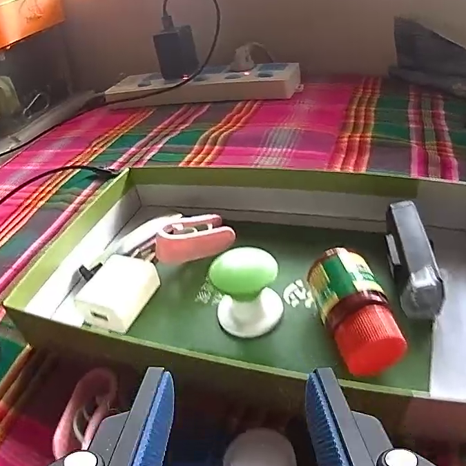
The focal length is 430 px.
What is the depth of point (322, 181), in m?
0.26
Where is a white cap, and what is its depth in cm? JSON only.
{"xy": [259, 462], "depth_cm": 14.7}
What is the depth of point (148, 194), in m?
0.31
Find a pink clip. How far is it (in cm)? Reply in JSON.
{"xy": [194, 238], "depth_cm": 24.2}
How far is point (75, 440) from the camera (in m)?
0.17
